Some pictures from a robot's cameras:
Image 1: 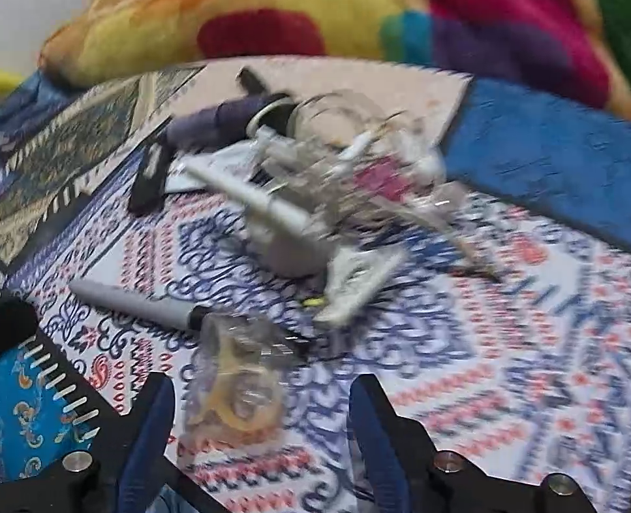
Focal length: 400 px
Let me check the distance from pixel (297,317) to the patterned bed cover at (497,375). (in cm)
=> 7.9 cm
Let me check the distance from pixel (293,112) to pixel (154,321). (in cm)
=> 12.8 cm
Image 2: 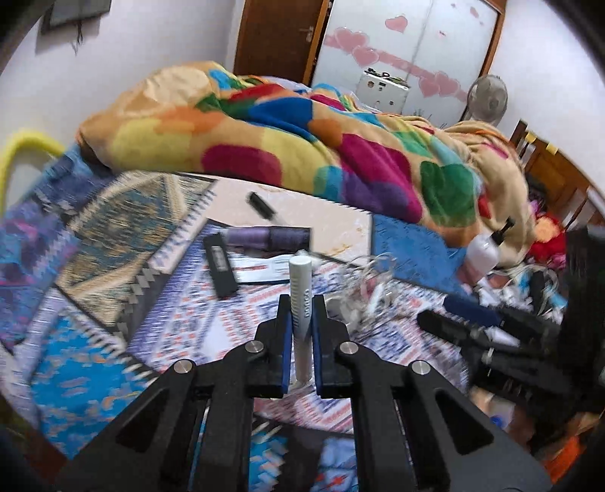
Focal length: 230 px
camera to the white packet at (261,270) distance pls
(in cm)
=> 21.6 cm
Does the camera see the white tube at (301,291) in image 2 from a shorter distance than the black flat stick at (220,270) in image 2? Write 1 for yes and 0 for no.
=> 1
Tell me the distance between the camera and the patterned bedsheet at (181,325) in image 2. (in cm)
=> 17.0 cm
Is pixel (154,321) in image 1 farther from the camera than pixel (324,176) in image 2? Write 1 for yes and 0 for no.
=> 0
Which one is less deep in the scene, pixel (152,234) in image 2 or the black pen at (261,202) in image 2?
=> Pixel (152,234) in image 2
